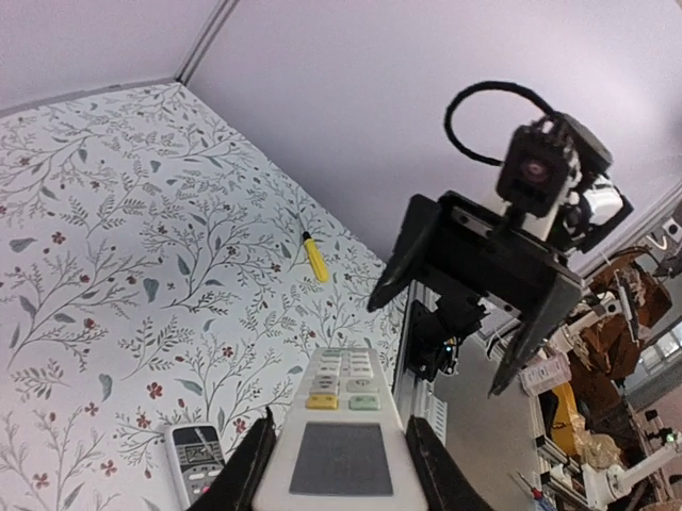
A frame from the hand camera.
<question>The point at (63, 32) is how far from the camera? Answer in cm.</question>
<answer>36.2 cm</answer>
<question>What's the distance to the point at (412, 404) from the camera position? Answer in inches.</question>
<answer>21.5 in</answer>
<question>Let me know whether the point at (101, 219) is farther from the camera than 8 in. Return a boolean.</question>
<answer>true</answer>
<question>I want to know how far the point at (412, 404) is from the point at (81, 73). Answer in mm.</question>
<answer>789 mm</answer>
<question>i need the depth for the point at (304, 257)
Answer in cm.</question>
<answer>61.2 cm</answer>
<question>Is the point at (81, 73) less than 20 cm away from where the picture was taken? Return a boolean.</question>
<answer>false</answer>
